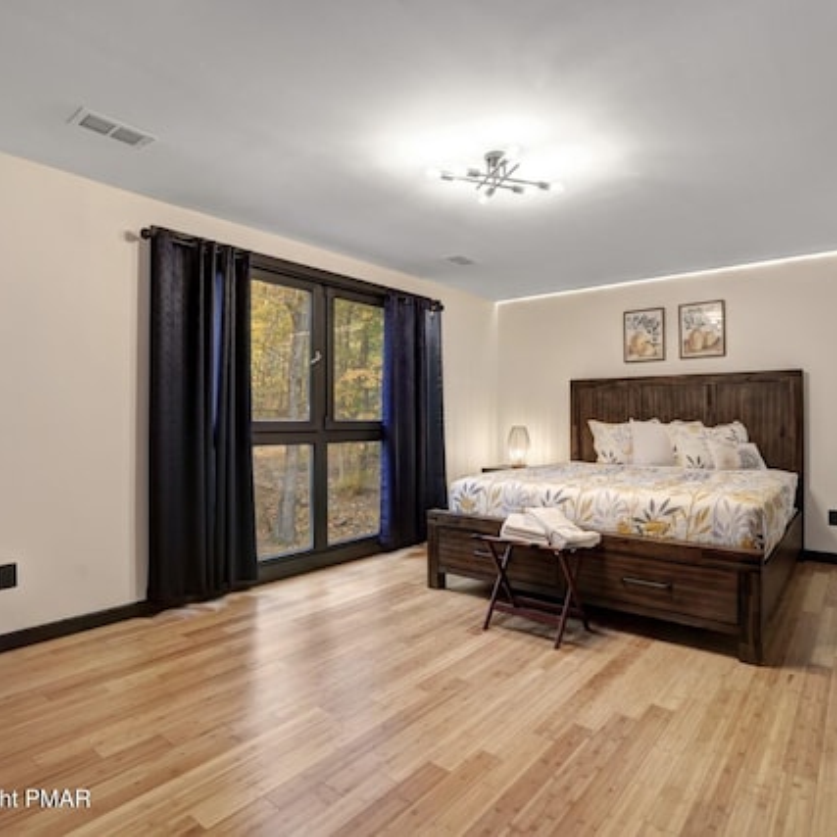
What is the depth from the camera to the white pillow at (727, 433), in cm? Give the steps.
Opposite edges: (708, 435), (747, 430)
Physical size across the line of sight ≈ 30.6 cm
Size in the image = sqrt((747 - 708)^2 + (435 - 430)^2) = 39 px
Focal length ≈ 570 px
Depth = focal length * physical size / size in the image = 570 * 30.6 / 39 = 447.2 cm
